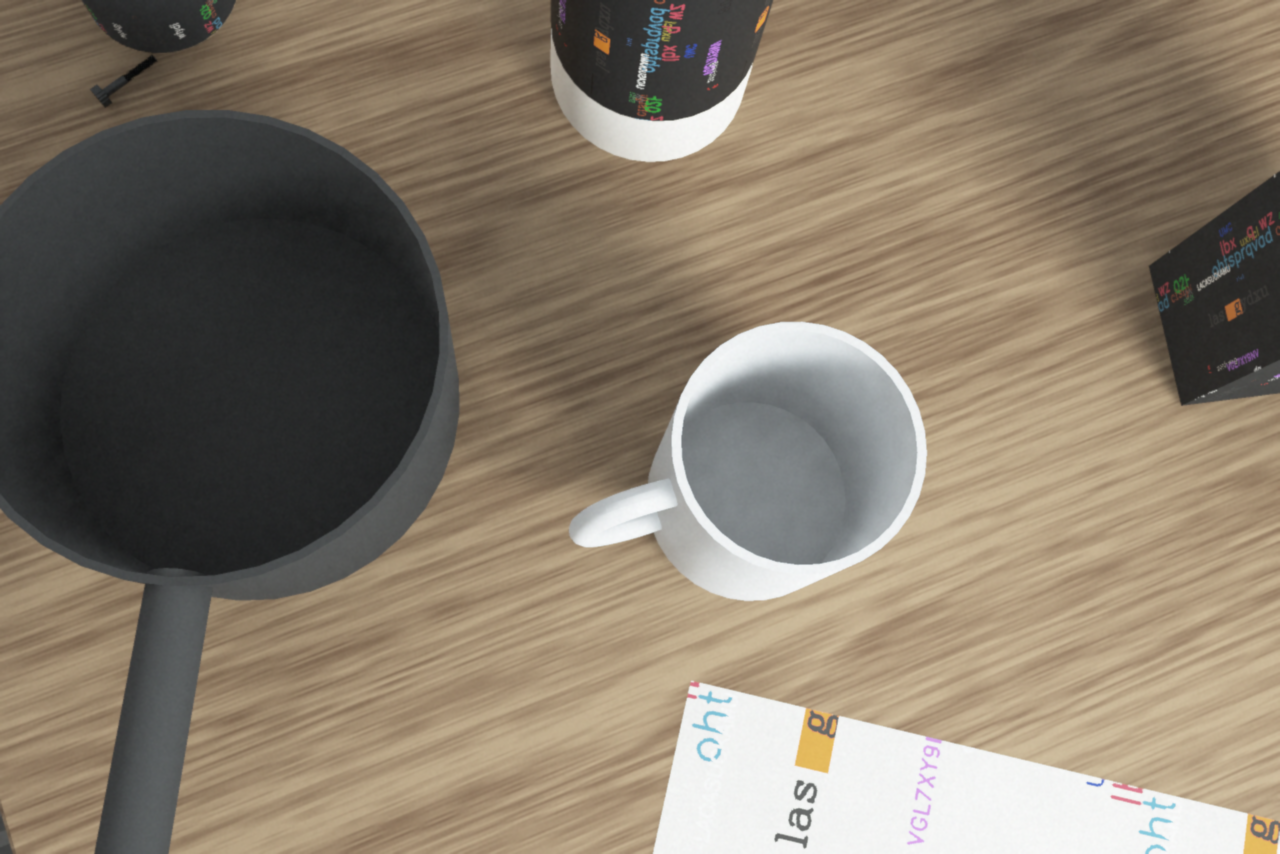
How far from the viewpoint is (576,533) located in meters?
0.454

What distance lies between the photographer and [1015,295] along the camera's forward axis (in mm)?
562

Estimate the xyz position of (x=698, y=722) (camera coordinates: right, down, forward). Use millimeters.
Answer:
(24, 120, 513)

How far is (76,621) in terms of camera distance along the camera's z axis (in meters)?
0.504

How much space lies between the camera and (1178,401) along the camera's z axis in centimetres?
55.7

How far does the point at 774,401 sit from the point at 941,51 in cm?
19.0

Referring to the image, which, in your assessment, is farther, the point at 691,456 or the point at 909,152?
the point at 909,152

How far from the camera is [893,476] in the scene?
17.99 inches

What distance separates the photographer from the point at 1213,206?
578 millimetres

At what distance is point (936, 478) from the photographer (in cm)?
54.2

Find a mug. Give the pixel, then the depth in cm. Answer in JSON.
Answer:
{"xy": [775, 465], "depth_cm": 53.4}

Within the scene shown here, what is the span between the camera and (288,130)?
0.454 m

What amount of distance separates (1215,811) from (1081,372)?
0.190 meters

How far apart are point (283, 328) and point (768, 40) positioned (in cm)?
25.3

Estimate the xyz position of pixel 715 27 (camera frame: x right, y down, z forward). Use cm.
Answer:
(2.7, -14.4, 45.6)

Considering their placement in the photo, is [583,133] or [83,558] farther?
[583,133]

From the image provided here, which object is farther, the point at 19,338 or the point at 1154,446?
the point at 1154,446

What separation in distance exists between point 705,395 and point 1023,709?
188 mm
